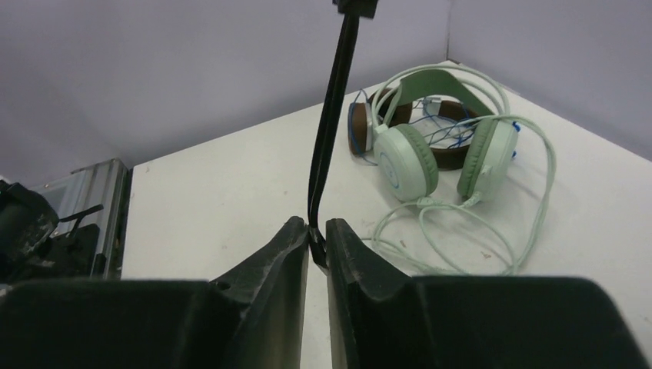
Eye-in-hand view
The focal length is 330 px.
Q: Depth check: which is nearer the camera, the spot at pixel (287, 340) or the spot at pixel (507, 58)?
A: spot at pixel (287, 340)
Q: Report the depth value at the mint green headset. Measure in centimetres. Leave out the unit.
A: 38.9
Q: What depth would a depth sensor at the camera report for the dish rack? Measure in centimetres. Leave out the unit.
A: not in this picture
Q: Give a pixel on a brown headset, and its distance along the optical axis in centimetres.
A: (453, 161), 47.6 cm
